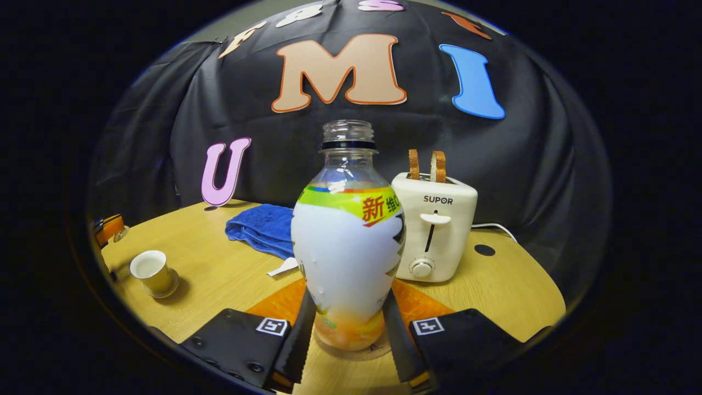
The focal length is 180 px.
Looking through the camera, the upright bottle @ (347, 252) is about 7.0 cm away.
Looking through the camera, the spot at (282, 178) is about 53.7 cm away.
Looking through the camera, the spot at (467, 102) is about 30.2 cm away.
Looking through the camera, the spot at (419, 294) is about 10.4 cm away.
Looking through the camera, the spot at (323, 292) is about 8.4 cm away.
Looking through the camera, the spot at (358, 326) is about 9.5 cm away.
